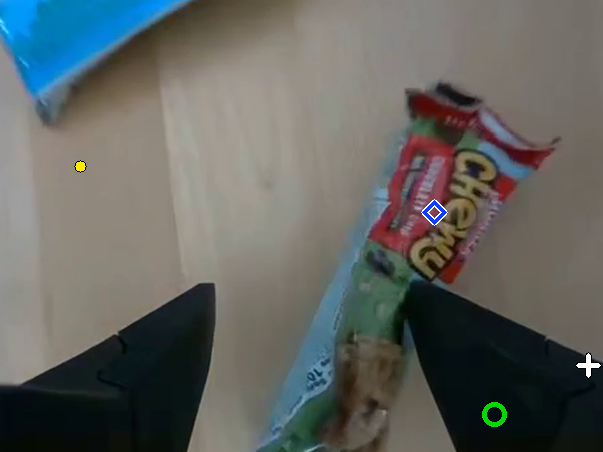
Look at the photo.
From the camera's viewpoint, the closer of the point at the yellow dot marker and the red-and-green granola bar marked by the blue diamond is the red-and-green granola bar marked by the blue diamond.
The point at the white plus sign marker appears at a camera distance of 6.7 cm.
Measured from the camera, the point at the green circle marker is 7.3 cm away.
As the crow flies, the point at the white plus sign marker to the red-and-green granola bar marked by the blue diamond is 4.6 cm.
